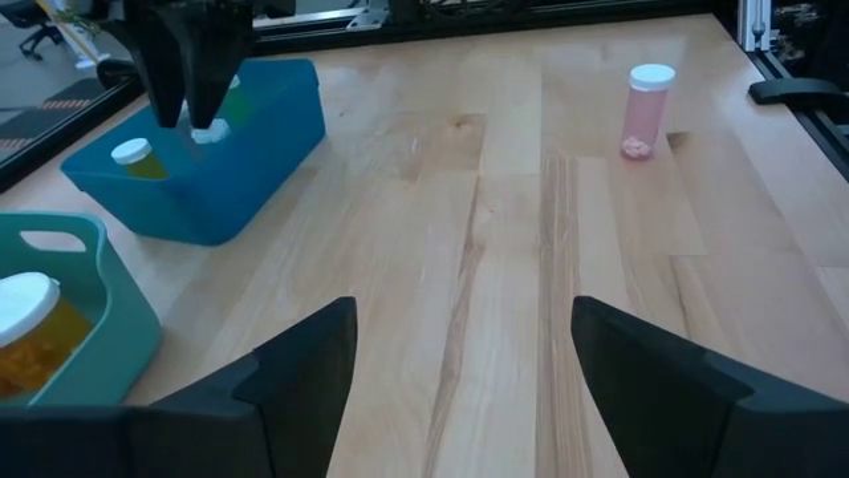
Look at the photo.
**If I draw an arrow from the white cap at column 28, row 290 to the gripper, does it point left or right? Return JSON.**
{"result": "right"}

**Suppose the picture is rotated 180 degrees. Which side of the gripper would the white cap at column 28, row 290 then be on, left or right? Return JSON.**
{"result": "right"}

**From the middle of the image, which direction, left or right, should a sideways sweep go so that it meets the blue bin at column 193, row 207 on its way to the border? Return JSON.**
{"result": "left"}

